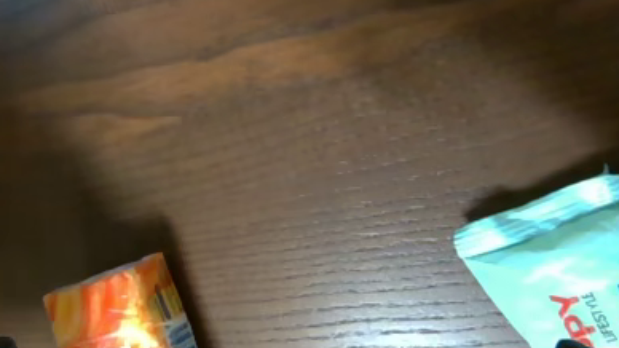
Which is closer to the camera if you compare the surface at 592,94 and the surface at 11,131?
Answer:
surface at 592,94
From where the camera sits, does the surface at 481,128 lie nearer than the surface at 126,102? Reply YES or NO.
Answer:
YES.
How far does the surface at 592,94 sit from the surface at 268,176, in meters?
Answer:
0.109
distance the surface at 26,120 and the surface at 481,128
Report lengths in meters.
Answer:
0.206
